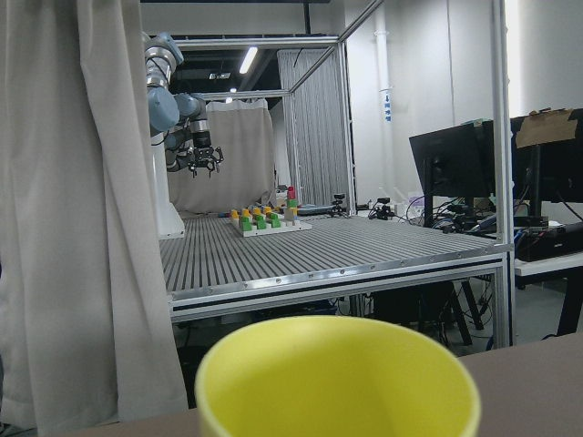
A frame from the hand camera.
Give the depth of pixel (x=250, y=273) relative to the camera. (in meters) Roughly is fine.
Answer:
Depth: 1.05 m.
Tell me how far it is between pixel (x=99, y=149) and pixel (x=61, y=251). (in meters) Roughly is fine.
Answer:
Looks like 0.22 m.
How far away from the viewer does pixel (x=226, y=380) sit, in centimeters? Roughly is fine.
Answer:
Maybe 13 cm.
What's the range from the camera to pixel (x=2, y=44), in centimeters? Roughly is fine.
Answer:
Pixel (x=2, y=44) sits about 82 cm away.
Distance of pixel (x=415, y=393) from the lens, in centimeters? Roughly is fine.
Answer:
I'd estimate 13 cm.
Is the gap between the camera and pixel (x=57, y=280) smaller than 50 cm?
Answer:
no
